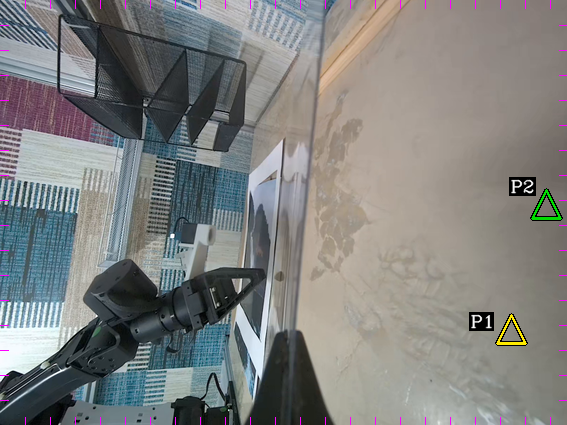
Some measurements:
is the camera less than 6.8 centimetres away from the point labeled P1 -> No.
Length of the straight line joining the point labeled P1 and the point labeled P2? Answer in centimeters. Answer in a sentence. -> My estimate is 5.2 centimetres.
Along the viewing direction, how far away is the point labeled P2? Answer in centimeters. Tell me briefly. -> 9.5 centimetres from the camera.
